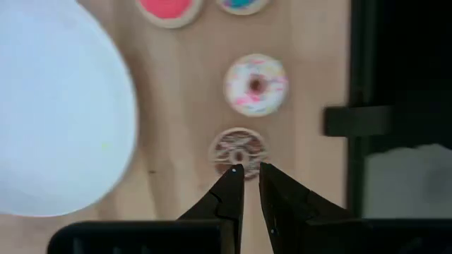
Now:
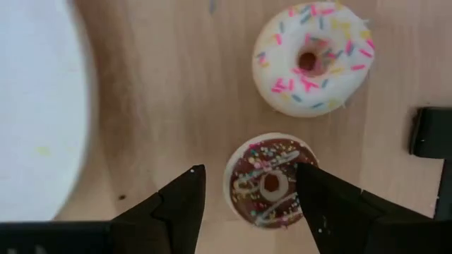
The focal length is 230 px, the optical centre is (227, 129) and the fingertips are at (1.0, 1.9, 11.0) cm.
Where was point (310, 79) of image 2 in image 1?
[256, 96]
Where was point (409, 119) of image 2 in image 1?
[320, 115]
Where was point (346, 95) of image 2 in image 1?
[276, 104]
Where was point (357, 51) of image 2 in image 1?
[278, 81]
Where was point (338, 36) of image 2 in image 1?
[268, 74]
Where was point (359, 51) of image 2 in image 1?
[279, 81]
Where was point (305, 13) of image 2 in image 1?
[249, 62]
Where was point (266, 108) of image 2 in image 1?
[234, 112]
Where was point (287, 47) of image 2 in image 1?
[241, 80]
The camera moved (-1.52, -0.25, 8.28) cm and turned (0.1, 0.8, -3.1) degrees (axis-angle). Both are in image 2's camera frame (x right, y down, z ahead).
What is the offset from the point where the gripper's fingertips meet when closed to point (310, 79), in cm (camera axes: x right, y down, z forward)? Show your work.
Same point in image 1: (256, 96)
Lens distortion: small
With the camera's turn undone = (256, 96) rotated by (-0.1, -0.8, 3.1) degrees = (254, 98)
Disparity in x = 254 - 310 = -56 px
Pixels from centre = 254 - 227 = 27 px
Depth = (focal length * move right - pixels from centre * move ahead) / disparity = (230 * (-1.52) - 27 * 8.28) / (-56) = (-349.6 - 223.56) / (-56) = -573.16 / (-56) = 10.2 cm
Right of the camera = (x - centre x) * depth / focal length = (310 - 227) * 10.2 / 230 = 3.7 cm
Down from the camera = (y - centre y) * depth / focal length = (79 - 129) * 10.2 / 230 = -2.2 cm
Offset = (right, down, depth) - fingertips = (3.7, -2.2, 10.2) - (1.0, 1.9, 11.0) = (2.7, -4.1, -0.8) cm
Between the fingers? no
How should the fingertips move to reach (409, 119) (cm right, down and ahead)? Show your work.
Same point in image 1: (320, 115)
Lens distortion: small
With the camera's turn undone = (320, 115) rotated by (-0.1, -0.8, 3.1) degrees = (317, 120)
Disparity in x = 317 - 409 = -92 px
Pixels from centre = 317 - 227 = 90 px
Depth = (focal length * move right - pixels from centre * move ahead) / disparity = (230 * (-1.52) - 90 * 8.28) / (-92) = (-349.6 - 745.2) / (-92) = -1094.8 / (-92) = 11.9 cm
Right of the camera: about 9.6 cm
Down from the camera: about -0.5 cm
Offset = (right, down, depth) - fingertips = (9.6, -0.5, 11.9) - (1.0, 1.9, 11.0) = (8.6, -2.4, 0.9) cm
Between the fingers? no
